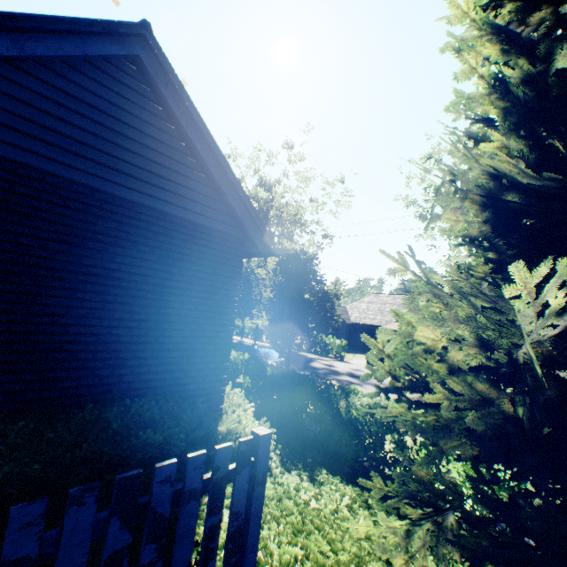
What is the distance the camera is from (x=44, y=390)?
11.8ft

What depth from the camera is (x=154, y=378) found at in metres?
4.57

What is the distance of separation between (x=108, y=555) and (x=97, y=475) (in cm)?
227

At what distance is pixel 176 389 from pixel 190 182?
3.57m

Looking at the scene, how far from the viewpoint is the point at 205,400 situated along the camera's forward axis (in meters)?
5.23

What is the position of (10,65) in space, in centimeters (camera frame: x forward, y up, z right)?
(331, 255, -319)

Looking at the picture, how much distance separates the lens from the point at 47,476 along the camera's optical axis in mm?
2920

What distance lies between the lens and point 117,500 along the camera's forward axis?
4.94ft

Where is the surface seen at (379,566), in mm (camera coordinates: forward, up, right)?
(3336, -3331, 1131)

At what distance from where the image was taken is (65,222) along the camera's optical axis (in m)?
3.70

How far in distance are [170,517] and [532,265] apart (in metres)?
5.98

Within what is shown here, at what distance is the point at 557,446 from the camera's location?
2.71 meters

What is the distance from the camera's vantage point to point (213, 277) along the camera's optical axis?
209 inches

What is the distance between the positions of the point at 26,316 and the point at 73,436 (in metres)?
1.54

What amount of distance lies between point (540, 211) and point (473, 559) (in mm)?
3639

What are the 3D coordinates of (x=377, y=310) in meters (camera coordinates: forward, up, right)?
(36.47, -3.48, 12.14)

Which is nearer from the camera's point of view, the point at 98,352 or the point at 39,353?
the point at 39,353

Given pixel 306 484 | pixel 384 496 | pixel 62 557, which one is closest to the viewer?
pixel 62 557

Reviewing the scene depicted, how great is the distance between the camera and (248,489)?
2242mm

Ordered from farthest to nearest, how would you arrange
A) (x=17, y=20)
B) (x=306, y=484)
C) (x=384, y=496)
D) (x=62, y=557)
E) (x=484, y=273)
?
(x=384, y=496) → (x=306, y=484) → (x=484, y=273) → (x=17, y=20) → (x=62, y=557)

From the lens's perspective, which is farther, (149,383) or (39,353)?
(149,383)

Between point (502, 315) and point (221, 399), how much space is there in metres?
4.74

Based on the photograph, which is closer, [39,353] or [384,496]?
[39,353]
